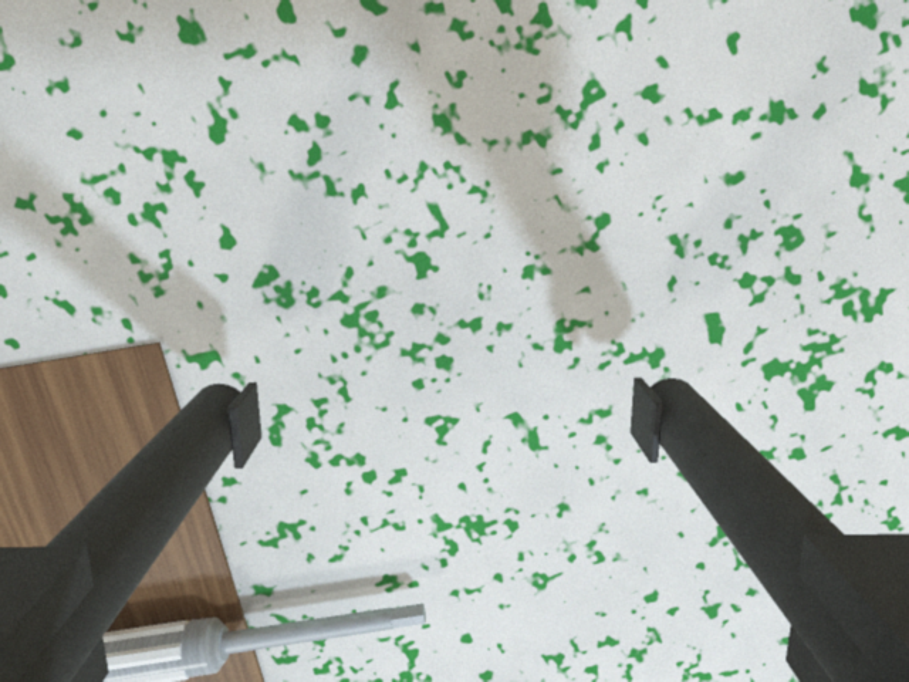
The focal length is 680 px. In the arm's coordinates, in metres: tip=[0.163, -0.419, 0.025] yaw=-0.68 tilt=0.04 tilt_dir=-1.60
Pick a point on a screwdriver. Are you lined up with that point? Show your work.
Screwdriver: at (213, 642)
Where the gripper would land: (443, 372)
Gap right in the picture ≈ -0.069 m
Gap up in the picture ≈ -0.077 m
Picture right, in the arm's axes = (cos(yaw), sin(yaw)) = (cos(-0.68), sin(-0.68)) = (0.778, -0.629)
Picture up, in the arm's axes = (-sin(yaw), cos(yaw)) = (0.629, 0.778)
Move = gap right * picture right + gap up * picture up = -0.069 * (0.778, -0.629) + (-0.077) * (0.629, 0.778) = (-0.102, -0.017) m
Target = tip + move = (0.163, -0.419) + (-0.102, -0.017) = (0.061, -0.436) m
Length of the move = sqrt((-0.102)^2 + (-0.017)^2) = 0.103 m
Lined up (within 0.02 m)? 0.103 >= 0.02, so no
